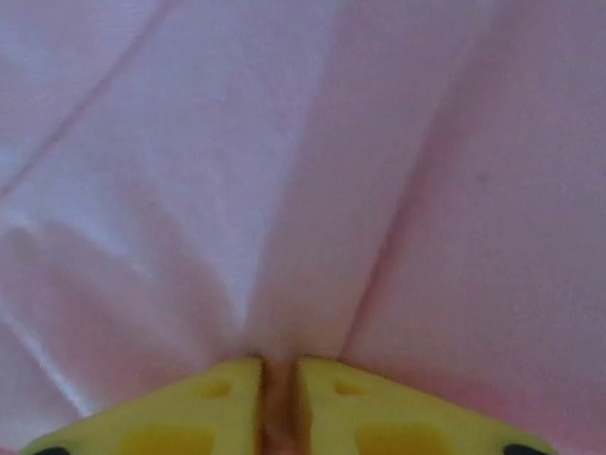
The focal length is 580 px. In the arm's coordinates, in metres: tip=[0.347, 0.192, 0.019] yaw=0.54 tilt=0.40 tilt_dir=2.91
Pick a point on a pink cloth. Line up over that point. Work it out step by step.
Pink cloth: pixel (178, 95)
Spot straight below the gripper: (286, 385)
Gap right in the picture ≈ -0.017 m
Gap up in the picture ≈ 0.046 m
Picture right, in the arm's axes = (cos(yaw), sin(yaw)) = (cos(0.54), sin(0.54)) = (0.858, 0.514)
Picture up, in the arm's axes = (-sin(yaw), cos(yaw)) = (-0.514, 0.858)
Move = gap right × picture right + gap up × picture up = -0.017 × (0.858, 0.514) + 0.046 × (-0.514, 0.858) = (-0.038, 0.031) m
Target = tip + move = (0.347, 0.192) + (-0.038, 0.031) = (0.309, 0.223) m
Length of the move = √((-0.038)² + 0.031²) = 0.049 m
Lined up already (within 0.02 m)? 0.049 ≥ 0.02, so no
